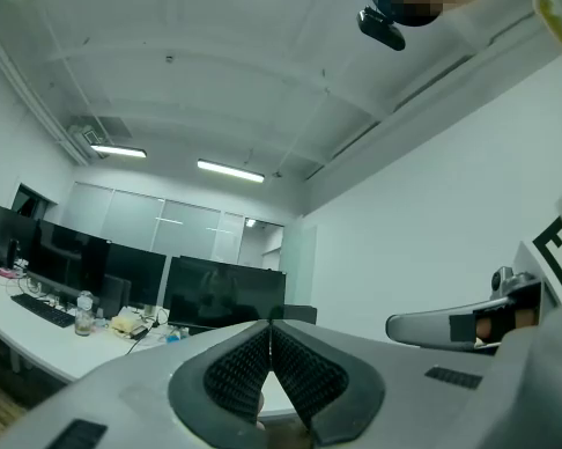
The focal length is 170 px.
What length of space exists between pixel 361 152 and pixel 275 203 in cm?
209.4

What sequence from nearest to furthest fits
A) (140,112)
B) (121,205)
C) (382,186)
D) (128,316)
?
(128,316) < (382,186) < (140,112) < (121,205)

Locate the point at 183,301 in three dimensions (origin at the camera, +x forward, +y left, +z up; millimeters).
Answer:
(741, 485, -384)

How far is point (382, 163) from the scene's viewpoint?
2131 millimetres

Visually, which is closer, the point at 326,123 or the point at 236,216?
the point at 326,123

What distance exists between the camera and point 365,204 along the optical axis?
2185 millimetres

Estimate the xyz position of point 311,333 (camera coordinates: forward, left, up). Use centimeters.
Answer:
(8.3, -1.7, -5.8)

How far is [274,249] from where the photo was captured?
396.4 cm

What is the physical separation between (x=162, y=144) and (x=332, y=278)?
14.255 feet

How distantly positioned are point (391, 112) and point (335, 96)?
32.51 inches

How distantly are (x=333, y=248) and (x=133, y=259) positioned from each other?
2419 mm

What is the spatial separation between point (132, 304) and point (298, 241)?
8.633 ft

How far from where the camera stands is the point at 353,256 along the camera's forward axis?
6.976ft

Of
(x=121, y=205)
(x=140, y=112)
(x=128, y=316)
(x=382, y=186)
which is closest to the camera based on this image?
(x=128, y=316)

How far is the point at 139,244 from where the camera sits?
265.5 centimetres

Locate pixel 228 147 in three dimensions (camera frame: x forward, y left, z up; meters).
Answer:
(3.413, 1.083, 1.635)

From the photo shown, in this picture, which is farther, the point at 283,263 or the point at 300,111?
the point at 283,263

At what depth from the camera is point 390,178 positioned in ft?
6.226

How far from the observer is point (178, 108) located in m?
2.447

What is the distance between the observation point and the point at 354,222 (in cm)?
229.0

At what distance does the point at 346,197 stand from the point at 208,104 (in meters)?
2.675

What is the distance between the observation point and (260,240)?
3.933 metres

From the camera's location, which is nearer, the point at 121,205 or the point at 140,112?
the point at 140,112
